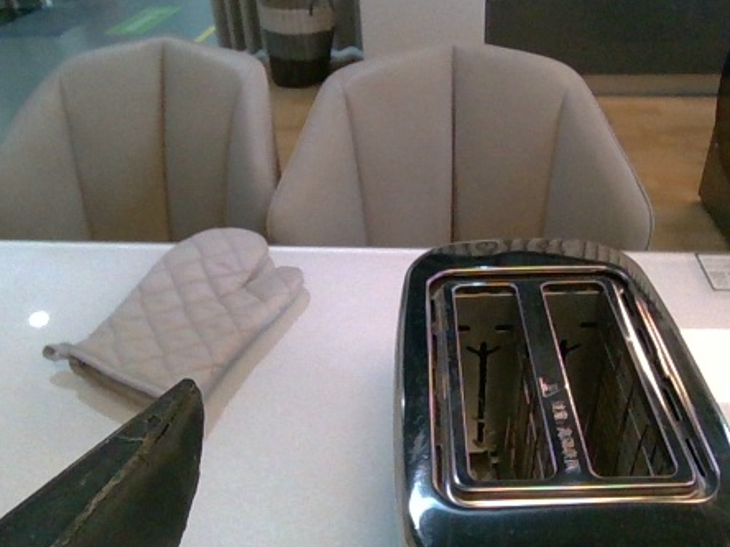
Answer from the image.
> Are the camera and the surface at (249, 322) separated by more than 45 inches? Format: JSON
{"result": false}
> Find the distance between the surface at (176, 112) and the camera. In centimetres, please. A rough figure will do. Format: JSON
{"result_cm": 99}
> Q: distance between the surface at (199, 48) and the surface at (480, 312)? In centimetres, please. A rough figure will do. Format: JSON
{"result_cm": 75}
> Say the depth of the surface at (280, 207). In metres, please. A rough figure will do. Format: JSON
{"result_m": 0.84}
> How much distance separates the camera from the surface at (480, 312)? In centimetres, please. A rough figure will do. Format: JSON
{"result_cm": 40}
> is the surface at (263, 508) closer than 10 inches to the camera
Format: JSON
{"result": false}
